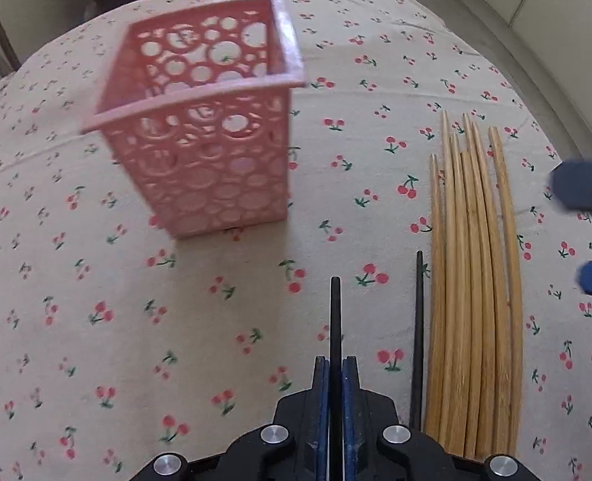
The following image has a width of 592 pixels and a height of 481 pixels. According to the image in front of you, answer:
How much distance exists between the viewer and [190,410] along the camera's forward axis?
0.146m

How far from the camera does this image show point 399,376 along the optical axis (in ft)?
0.501

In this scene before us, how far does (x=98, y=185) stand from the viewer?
203 mm

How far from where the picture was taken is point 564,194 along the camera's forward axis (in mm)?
83

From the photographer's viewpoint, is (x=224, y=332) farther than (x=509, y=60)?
No

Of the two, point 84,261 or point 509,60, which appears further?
point 509,60

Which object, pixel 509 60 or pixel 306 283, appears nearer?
pixel 306 283

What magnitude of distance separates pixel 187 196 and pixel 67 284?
0.102 metres

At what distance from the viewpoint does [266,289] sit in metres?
0.172

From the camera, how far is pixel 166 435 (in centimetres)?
13.9

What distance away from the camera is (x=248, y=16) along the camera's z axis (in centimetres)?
13.5

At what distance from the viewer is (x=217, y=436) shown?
0.140 meters

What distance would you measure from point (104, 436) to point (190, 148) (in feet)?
0.483

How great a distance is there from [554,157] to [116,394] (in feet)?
1.166

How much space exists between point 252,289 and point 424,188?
0.121m

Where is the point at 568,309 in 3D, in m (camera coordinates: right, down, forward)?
(0.176, 0.040, 0.166)

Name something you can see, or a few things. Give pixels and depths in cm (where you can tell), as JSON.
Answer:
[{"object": "black chopstick", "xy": [336, 310]}, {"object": "pink perforated holder", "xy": [205, 132], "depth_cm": 11.5}, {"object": "round table", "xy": [32, 343]}]

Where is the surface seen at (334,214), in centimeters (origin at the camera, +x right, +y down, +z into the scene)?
(2.1, -1.4, 19.2)
